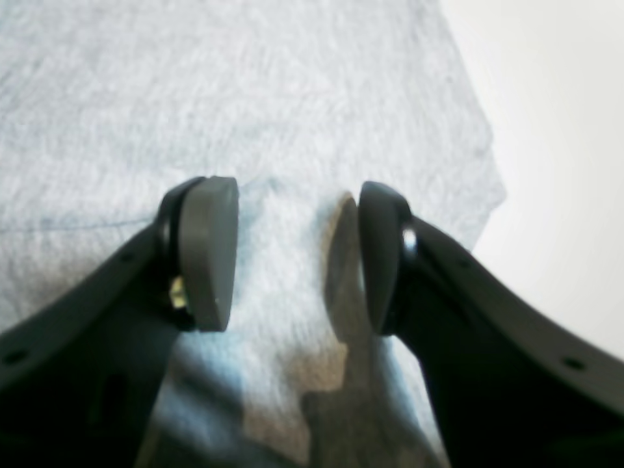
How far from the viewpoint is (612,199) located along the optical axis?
0.518 ft

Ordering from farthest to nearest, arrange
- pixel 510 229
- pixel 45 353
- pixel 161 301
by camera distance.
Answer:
1. pixel 510 229
2. pixel 161 301
3. pixel 45 353

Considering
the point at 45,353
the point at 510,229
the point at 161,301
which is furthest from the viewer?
the point at 510,229

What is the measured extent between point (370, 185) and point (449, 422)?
6.2cm

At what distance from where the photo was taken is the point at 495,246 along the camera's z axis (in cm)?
13.9

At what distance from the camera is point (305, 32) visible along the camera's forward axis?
13.3 cm

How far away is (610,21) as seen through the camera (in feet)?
0.533

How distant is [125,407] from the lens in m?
0.073

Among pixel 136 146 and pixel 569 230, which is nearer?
pixel 136 146

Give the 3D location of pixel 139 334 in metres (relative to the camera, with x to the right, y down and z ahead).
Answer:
(-0.038, 0.022, 0.076)

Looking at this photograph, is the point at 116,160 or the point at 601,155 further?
the point at 601,155

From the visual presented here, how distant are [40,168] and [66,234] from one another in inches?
0.87

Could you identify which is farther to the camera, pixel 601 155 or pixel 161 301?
pixel 601 155

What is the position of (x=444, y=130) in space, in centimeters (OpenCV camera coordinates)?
(4.9, -3.9, 13.6)

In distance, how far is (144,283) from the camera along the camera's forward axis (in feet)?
0.254

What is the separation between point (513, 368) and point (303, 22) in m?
0.130

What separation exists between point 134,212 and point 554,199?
157 millimetres

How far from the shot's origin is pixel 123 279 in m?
0.072

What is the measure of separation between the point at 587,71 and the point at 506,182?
0.221 ft

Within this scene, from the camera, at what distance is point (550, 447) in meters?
0.054

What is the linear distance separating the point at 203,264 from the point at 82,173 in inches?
2.19

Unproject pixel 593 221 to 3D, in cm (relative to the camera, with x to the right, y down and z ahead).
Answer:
(11.8, -0.5, 15.4)

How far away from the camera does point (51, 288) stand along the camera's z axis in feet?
0.316
